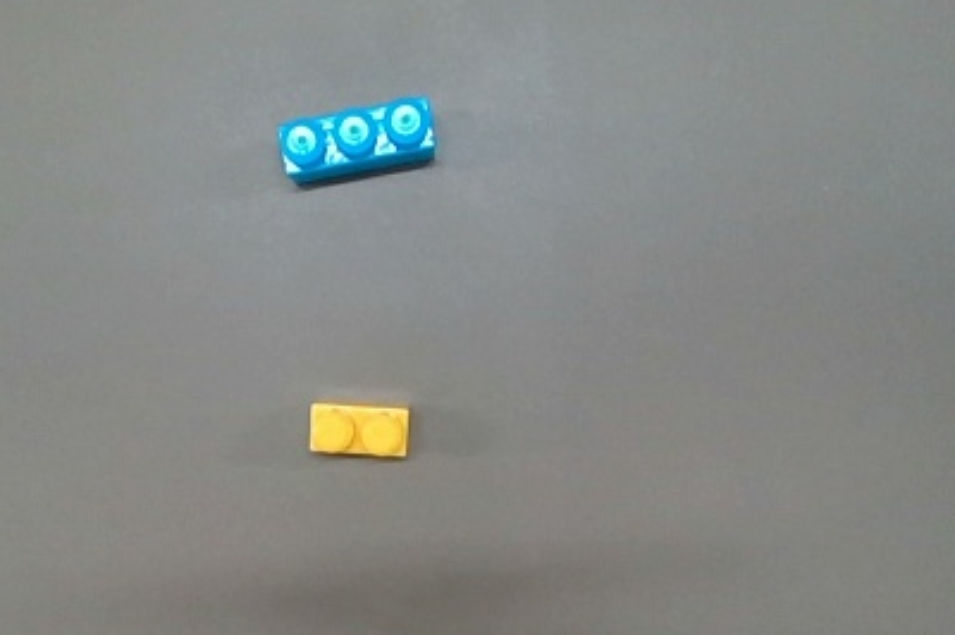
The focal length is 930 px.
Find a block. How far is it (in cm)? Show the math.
Location: (390, 134)
Edge pixels: (283, 156), (433, 126)
Span in the image = sqrt((433 - 283)^2 + (156 - 126)^2) = 153 px
True span: about 9.4 cm
Depth = focal length * true span / span in the image = 930 * 9.4 / 153 = 57.1 cm
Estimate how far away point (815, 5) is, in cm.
58.1
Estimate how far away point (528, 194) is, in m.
0.605
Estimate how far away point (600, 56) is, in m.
0.590
